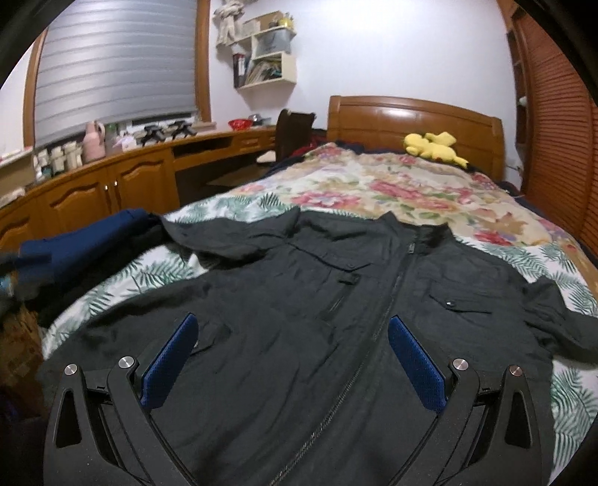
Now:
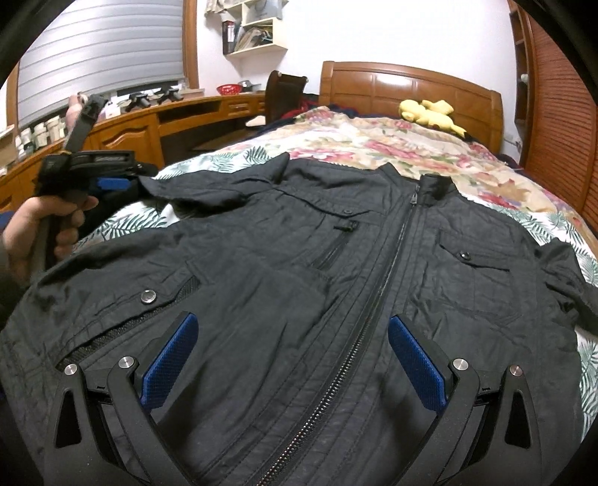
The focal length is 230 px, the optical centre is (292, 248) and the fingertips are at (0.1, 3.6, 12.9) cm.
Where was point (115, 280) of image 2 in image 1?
[158, 326]
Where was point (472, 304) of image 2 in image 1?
[450, 347]
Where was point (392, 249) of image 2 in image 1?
[387, 299]
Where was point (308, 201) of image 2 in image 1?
[316, 256]
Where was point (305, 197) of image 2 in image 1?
[314, 251]
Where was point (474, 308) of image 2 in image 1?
[451, 350]
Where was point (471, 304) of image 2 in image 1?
[449, 347]
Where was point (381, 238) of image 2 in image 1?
[379, 290]
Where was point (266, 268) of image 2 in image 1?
[283, 320]
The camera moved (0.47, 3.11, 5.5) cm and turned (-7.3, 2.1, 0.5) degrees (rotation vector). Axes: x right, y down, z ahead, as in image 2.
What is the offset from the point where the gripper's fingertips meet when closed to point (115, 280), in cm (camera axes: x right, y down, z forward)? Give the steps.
Same point in image 1: (158, 326)
Lens distortion: too large to triangulate
Depth ≈ 15.8 cm
Right of the camera ≈ -15.7 cm
Down from the camera ≈ 2.8 cm
From the fingertips = (right, down, depth) - fingertips = (-15.7, 2.8, 15.8) - (0.1, 3.6, 12.9) = (-15.8, -0.8, 2.9) cm
Between the fingers? no
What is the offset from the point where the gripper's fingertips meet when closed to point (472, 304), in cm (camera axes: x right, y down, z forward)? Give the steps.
Same point in image 1: (450, 347)
Lens distortion: significant, but it mostly cancels in the depth
With the camera's turn undone = (450, 347) rotated by (7.3, -2.1, -0.5) degrees = (432, 311)
Shift in x = 432 - 472 = -40 px
Pixels from centre = 432 - 292 = 140 px
Depth = (focal length · move right - pixels from centre · move ahead) / shift = (230 · 0.47 - 140 · 5.5) / (-40) = (108.1 - 770) / (-40) = -661.9 / (-40) = 16.5 cm
Right of the camera ≈ 17.2 cm
Down from the camera ≈ 5.4 cm
From the fingertips = (right, down, depth) - fingertips = (17.2, 5.4, 16.5) - (0.1, 3.6, 12.9) = (17.1, 1.8, 3.6) cm
Between the fingers? no
